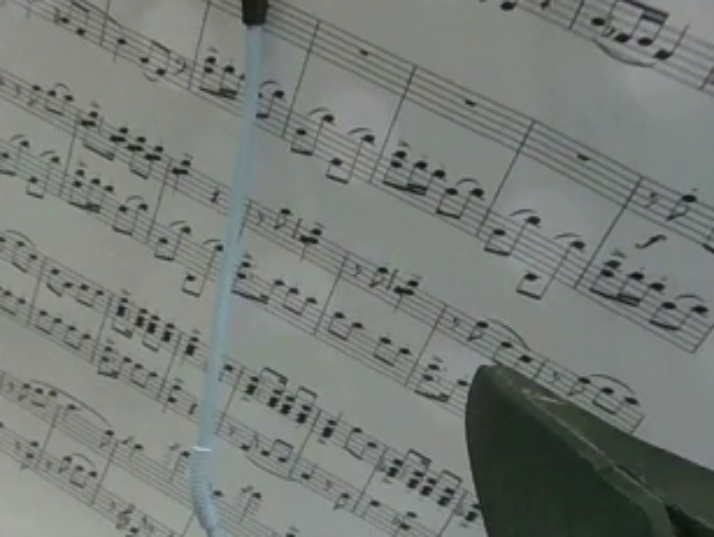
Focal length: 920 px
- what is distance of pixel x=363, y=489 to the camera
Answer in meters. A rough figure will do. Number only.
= 0.22
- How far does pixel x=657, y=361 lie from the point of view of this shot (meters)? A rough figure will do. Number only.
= 0.18
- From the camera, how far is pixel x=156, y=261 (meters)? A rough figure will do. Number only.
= 0.22
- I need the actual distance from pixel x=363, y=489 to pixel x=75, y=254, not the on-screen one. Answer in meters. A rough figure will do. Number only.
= 0.09
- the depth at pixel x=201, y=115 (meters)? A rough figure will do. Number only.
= 0.20
